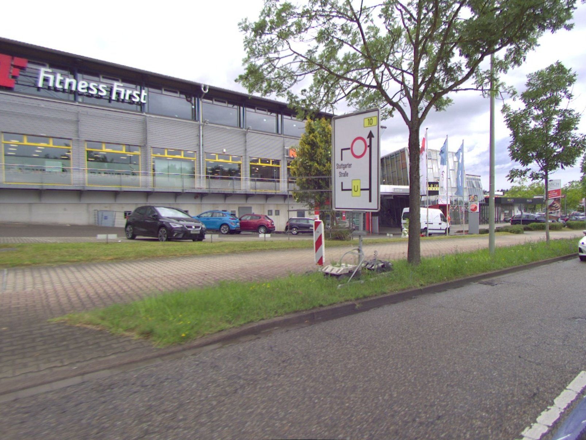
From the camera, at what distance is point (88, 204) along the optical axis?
24.2m

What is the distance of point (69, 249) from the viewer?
33.9 feet

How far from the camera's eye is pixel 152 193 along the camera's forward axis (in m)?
25.4

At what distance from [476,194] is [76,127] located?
57.8 metres

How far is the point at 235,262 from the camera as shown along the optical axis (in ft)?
33.3

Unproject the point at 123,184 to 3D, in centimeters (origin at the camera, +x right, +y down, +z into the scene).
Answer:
(-1098, -221, 2398)

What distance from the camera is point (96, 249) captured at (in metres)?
10.6

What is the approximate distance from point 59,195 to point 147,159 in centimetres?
574

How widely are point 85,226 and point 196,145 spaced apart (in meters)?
9.80

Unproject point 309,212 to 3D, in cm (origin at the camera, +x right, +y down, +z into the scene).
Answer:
(80, -37, 1767)

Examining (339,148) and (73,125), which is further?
(73,125)

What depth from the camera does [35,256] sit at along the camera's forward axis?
9444 mm

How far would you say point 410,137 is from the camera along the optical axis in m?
8.83

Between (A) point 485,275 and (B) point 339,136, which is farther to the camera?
(A) point 485,275

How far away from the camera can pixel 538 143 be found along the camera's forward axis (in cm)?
1460

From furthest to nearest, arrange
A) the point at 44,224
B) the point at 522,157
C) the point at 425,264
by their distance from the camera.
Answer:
the point at 44,224, the point at 522,157, the point at 425,264

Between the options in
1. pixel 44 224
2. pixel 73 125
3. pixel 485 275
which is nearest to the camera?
pixel 485 275

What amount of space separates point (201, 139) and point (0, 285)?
75.8 feet

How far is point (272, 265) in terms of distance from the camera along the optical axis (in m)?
9.66

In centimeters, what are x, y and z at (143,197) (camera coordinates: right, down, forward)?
(-1061, -157, 2623)

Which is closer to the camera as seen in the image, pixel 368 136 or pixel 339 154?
pixel 368 136

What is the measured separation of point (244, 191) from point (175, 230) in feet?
52.9

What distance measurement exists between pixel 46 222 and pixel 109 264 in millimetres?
17067
